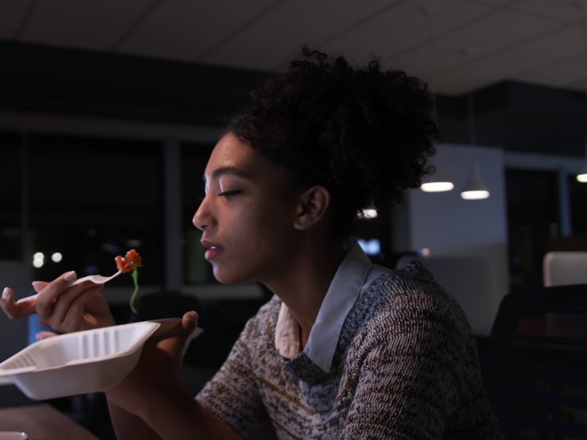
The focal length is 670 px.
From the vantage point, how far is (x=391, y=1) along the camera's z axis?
422 cm

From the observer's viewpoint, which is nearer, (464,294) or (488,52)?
(464,294)

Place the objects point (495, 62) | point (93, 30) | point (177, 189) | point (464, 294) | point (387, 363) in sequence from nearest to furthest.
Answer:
1. point (387, 363)
2. point (464, 294)
3. point (93, 30)
4. point (495, 62)
5. point (177, 189)

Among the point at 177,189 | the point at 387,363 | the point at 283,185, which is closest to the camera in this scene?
the point at 387,363

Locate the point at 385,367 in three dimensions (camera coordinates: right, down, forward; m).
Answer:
(0.12, 0.19, 0.87)

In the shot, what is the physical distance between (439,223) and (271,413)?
6495mm

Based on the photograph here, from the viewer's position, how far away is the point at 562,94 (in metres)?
6.43

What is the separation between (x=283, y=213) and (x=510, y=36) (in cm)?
439

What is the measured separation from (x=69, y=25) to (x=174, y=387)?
412 cm

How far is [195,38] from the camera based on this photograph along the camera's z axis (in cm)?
485

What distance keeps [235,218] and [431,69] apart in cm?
501

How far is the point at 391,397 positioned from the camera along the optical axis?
840 mm

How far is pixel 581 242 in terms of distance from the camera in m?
7.14

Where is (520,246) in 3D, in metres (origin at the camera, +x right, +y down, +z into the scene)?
(2.90, 0.34, 8.48)

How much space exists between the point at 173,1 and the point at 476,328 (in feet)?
8.76

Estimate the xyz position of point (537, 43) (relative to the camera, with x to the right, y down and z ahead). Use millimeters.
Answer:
(1859, -1347, 5062)

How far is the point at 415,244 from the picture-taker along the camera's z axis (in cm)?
723

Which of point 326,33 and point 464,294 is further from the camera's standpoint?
point 326,33

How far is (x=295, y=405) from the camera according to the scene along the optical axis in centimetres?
109

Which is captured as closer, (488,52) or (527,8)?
(527,8)

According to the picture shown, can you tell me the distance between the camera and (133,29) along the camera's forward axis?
4.63 meters

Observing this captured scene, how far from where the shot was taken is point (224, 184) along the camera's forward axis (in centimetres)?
103

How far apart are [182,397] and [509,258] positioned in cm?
801
